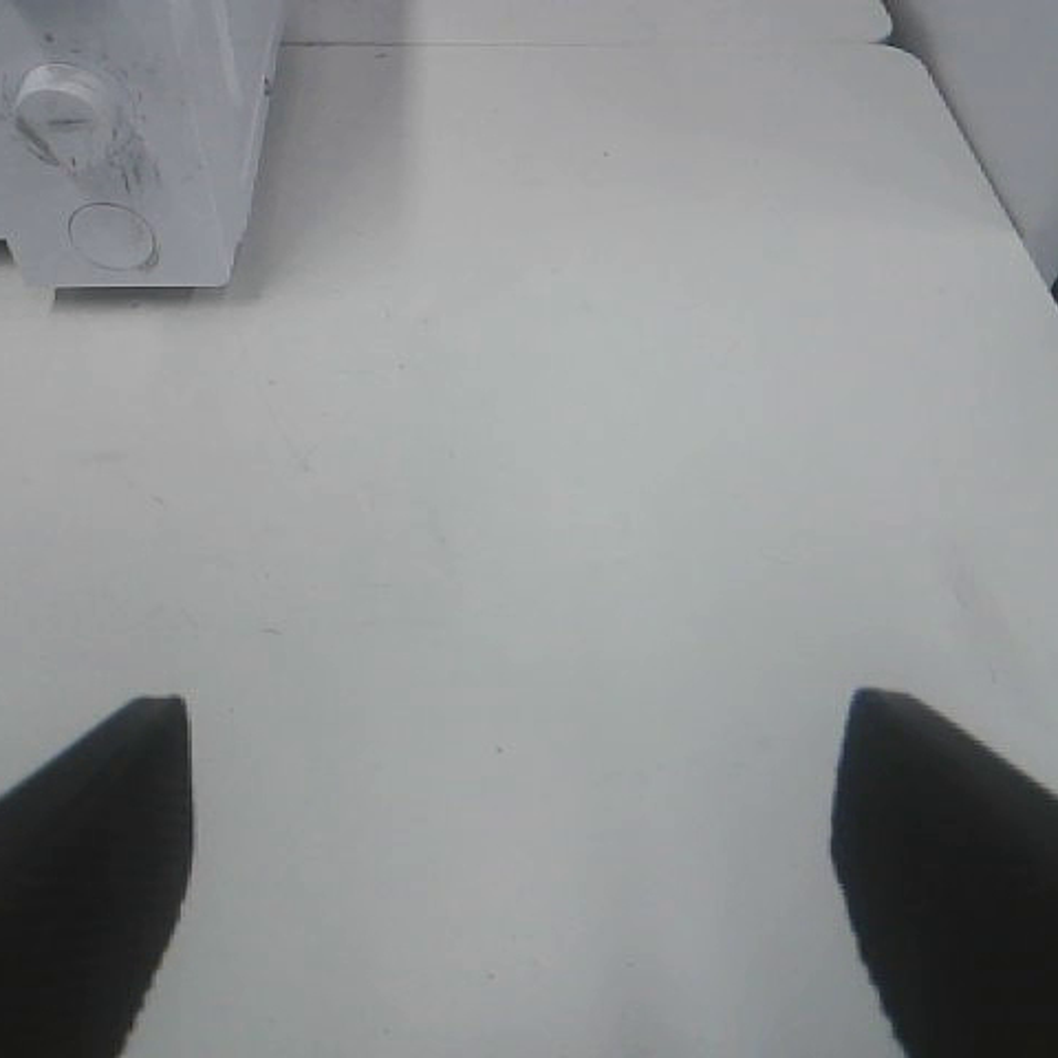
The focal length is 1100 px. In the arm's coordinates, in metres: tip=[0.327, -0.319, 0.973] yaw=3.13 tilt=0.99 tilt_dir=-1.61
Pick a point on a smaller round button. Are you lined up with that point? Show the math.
Smaller round button: pixel (111, 236)
Going straight down, the gripper lands: below the image
Gap right in the image ≈ -0.160 m
Gap up in the image ≈ 0.327 m
Image right, in the arm's axes = (cos(yaw), sin(yaw)) = (cos(3.13), sin(3.13)) = (-1.000, 0.012)
Image up, in the arm's axes = (-sin(yaw), cos(yaw)) = (-0.012, -1.000)
Move = gap right × image right + gap up × image up = -0.160 × (-1.000, 0.012) + 0.327 × (-0.012, -1.000) = (0.156, -0.329) m
Goal = tip + move = (0.327, -0.319) + (0.156, -0.329) = (0.483, -0.648) m
Length of the move = √(0.156² + (-0.329)²) = 0.364 m
Lined up (within 0.02 m)? 0.364 ≥ 0.02, so no
